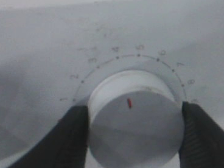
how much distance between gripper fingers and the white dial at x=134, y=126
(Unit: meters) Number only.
0.011
